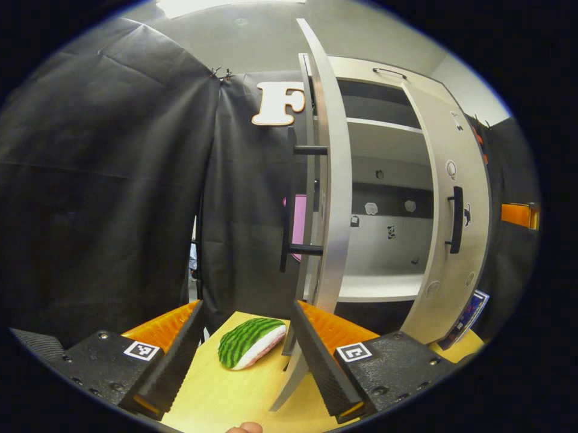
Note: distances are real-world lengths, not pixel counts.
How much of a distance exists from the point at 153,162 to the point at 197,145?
8.93 inches

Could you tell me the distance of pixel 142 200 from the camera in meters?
0.398

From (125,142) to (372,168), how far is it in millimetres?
760

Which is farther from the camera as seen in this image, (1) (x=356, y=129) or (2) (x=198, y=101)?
(2) (x=198, y=101)

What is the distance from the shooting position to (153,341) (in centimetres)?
6.0

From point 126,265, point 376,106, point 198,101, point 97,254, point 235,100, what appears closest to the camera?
point 97,254

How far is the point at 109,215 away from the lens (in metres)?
0.300

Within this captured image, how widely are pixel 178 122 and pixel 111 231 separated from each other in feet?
1.481

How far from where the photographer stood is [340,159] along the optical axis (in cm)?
12.2

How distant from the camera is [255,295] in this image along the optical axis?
73.7 centimetres

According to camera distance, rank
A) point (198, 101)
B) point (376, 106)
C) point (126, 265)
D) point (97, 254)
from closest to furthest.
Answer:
point (97, 254) < point (126, 265) < point (376, 106) < point (198, 101)

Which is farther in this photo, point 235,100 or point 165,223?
point 235,100

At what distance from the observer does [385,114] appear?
53.4 cm

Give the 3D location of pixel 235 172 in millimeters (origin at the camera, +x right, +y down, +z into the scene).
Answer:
(-205, -198, 710)

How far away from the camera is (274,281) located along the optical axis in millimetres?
724

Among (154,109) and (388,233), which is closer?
(154,109)

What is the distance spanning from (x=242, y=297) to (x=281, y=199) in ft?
1.637

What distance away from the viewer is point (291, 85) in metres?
0.690

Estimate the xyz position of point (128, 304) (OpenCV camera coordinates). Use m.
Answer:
(-0.408, 0.272, 0.325)

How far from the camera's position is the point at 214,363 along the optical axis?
0.365 metres

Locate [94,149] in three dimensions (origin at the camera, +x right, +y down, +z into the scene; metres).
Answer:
(-0.414, -0.179, 0.234)

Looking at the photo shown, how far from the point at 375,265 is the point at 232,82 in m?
1.157

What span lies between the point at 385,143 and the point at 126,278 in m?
0.832
